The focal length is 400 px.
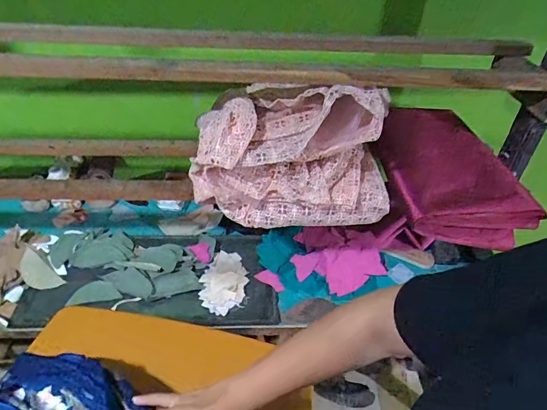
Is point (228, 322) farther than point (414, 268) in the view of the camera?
No

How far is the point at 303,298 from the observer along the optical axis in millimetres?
865

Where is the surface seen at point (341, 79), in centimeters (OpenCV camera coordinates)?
(10.2, -19.0, 60.2)

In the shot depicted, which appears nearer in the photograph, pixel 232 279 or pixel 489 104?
pixel 232 279

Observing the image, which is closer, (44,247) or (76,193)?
(76,193)

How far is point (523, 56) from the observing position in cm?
71.4

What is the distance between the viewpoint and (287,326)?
2.717 feet

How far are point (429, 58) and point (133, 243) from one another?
2.394ft

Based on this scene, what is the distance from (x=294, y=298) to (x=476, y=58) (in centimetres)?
58.8

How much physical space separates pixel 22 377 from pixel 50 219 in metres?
0.557

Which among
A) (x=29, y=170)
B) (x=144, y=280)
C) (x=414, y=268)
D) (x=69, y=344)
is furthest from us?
(x=29, y=170)

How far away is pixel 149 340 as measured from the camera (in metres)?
0.690

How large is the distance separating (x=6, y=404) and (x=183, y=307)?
35.1 centimetres

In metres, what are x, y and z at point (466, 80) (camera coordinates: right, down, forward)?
(0.300, -0.195, 0.621)

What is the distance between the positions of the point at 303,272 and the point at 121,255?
0.414m

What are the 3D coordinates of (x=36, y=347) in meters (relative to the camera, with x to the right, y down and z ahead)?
(-0.391, 0.236, 0.659)

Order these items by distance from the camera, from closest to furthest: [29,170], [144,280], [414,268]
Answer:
[144,280] < [414,268] < [29,170]

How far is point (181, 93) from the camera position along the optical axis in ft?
2.986

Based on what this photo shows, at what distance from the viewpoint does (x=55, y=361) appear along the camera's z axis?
1.841 ft

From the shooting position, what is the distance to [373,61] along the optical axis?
2.402ft

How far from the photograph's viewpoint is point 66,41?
677 mm

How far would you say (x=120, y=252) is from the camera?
909 mm

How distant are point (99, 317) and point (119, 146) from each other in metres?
0.350
